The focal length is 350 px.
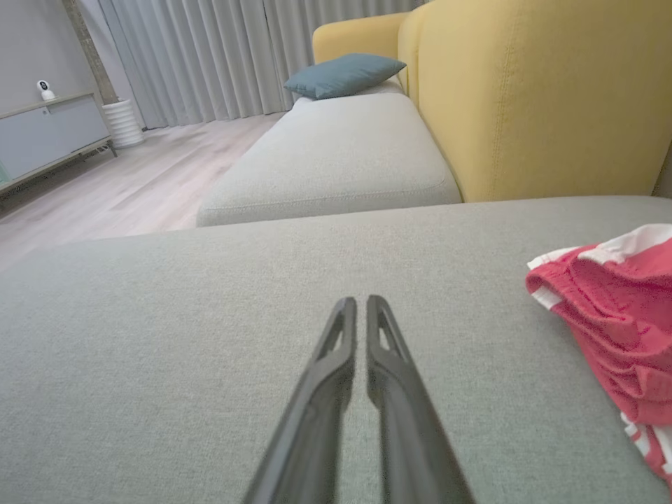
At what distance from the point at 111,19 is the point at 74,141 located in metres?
1.696

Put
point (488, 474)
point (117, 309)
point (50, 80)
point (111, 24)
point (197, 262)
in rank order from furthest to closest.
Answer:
point (111, 24), point (50, 80), point (197, 262), point (117, 309), point (488, 474)

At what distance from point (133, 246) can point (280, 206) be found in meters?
0.270

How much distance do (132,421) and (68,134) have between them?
302.7cm

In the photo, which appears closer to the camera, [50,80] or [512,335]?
[512,335]

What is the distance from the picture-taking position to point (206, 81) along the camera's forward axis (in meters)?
3.680

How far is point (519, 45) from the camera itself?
489 millimetres

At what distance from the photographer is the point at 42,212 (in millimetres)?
2017

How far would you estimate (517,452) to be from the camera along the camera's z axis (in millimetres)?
191

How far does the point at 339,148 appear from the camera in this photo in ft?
2.719

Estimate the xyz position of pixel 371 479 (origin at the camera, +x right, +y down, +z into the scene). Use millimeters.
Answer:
(21, 136, 194)

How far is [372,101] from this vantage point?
139.1cm

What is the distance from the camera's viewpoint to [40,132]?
2.332 metres

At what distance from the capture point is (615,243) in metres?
0.231

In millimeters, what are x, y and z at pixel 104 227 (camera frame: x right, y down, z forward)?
(-1068, -109, 1654)

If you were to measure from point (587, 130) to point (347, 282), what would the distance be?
1.523ft

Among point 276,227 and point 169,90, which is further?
point 169,90
